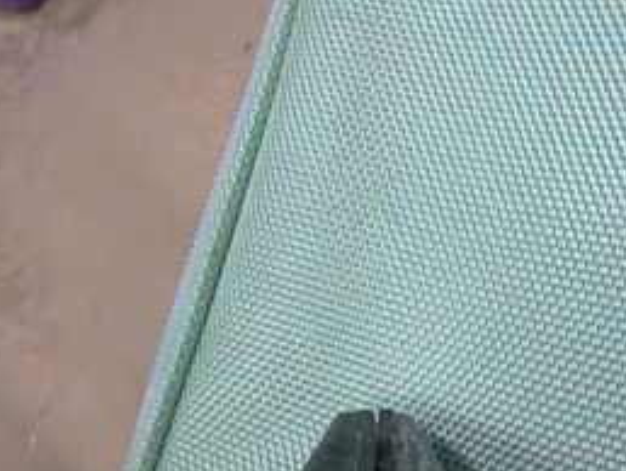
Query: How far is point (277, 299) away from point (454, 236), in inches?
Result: 1.4 inches
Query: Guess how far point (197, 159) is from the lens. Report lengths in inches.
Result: 13.2 inches
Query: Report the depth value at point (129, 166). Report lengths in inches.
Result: 14.2 inches
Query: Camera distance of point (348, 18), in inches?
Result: 6.6 inches
